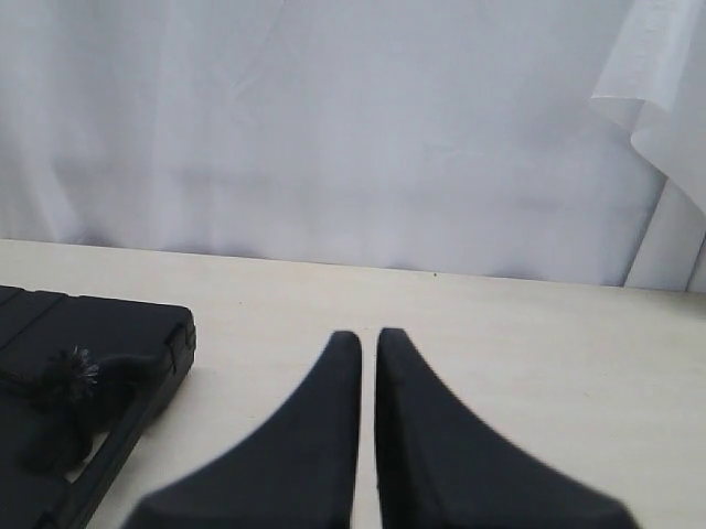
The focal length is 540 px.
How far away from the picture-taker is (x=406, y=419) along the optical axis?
0.260 ft

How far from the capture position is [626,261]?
725 millimetres

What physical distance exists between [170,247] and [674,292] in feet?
2.281

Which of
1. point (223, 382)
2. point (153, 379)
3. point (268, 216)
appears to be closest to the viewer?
point (153, 379)

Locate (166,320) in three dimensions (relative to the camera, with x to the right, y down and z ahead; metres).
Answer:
(-0.149, 0.063, 0.438)

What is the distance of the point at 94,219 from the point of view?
0.715m

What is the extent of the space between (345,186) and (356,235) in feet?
0.227

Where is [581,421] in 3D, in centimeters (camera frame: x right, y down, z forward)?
(20.1, 15.7, 47.8)

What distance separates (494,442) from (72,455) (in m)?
0.338

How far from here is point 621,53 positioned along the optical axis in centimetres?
58.2

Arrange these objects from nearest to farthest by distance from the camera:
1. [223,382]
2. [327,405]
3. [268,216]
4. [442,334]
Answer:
[327,405]
[223,382]
[442,334]
[268,216]

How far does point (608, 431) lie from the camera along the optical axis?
469 millimetres

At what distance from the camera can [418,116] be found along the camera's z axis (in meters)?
0.641

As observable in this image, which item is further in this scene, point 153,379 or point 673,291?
point 673,291

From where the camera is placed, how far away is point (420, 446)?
0.231 feet

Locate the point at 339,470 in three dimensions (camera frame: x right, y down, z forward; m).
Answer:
(-0.001, 0.027, 0.064)

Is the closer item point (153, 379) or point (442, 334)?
point (153, 379)

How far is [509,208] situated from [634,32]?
234mm

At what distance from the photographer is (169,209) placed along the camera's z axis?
2.315 feet

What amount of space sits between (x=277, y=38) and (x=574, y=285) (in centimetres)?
50.5

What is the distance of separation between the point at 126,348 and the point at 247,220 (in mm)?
329

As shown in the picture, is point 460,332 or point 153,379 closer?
point 153,379

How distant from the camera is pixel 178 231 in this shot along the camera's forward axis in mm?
720
